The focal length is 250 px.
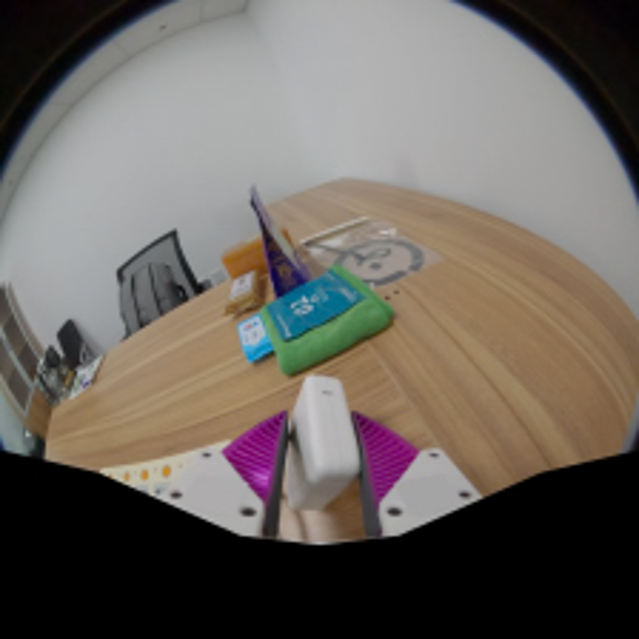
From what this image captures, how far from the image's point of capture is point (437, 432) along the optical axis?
0.185m

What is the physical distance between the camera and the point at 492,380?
0.198 m

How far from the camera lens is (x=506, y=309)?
254 millimetres

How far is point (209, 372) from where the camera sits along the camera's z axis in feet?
1.117

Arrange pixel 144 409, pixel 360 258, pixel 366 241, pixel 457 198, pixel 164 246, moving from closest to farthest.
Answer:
pixel 144 409, pixel 360 258, pixel 366 241, pixel 457 198, pixel 164 246

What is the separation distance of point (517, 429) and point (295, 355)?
0.252m

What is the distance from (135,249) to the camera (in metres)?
1.270

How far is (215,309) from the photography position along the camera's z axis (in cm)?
48.4

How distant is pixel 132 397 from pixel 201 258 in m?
1.337

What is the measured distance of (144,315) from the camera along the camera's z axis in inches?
34.04

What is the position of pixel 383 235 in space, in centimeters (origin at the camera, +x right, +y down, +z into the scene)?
(13.2, -17.3, 48.9)

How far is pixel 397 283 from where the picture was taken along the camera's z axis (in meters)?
0.363

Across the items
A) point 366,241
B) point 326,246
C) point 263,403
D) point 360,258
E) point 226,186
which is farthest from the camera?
point 226,186

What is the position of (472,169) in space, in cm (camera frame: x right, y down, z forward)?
(39.2, -38.4, 46.3)

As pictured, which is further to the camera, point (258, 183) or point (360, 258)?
point (258, 183)

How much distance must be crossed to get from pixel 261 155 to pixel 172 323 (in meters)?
1.279

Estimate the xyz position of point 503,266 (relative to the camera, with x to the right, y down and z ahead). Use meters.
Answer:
(0.295, -0.084, 0.314)

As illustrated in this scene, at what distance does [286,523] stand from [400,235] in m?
0.513

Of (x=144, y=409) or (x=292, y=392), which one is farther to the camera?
(x=144, y=409)

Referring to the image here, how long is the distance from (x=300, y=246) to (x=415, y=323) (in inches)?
14.50

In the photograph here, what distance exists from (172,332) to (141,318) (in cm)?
58.9

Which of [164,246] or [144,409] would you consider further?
[164,246]

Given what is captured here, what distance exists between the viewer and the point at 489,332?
0.792 feet
